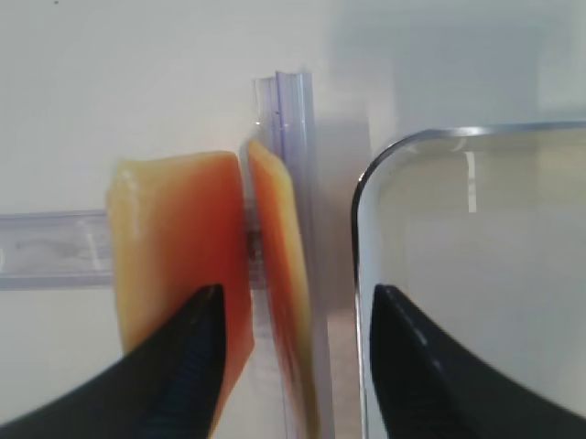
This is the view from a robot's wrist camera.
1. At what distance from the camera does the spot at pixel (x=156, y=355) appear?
8.2 centimeters
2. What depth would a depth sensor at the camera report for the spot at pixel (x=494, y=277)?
18.3 centimeters
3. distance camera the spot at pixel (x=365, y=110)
17.5 centimeters
